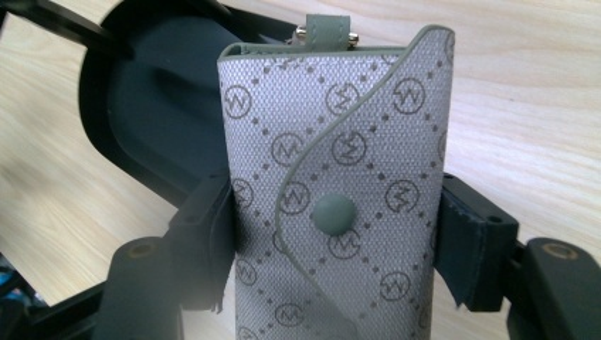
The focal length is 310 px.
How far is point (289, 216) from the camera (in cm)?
7.9
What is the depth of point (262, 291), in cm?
8.4
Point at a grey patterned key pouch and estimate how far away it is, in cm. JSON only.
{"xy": [336, 109], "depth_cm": 7.3}
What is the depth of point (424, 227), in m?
0.079
